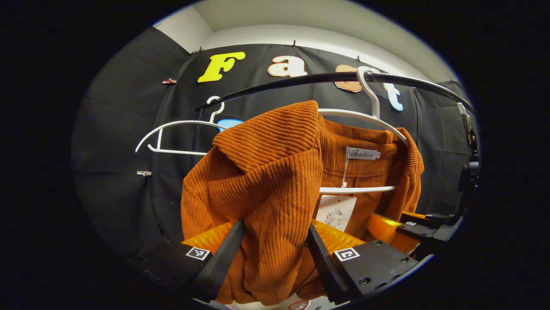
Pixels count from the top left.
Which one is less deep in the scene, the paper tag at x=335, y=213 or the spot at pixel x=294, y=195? In the comparison between the paper tag at x=335, y=213 and the spot at pixel x=294, y=195, the closer to the camera is the spot at pixel x=294, y=195.
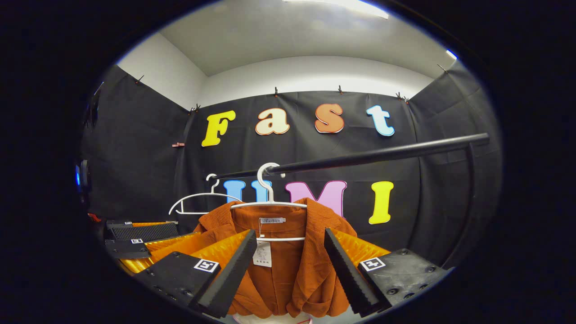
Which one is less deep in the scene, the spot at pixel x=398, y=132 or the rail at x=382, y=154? In the comparison between the spot at pixel x=398, y=132 and the rail at x=382, y=154, the closer to the camera is the rail at x=382, y=154.
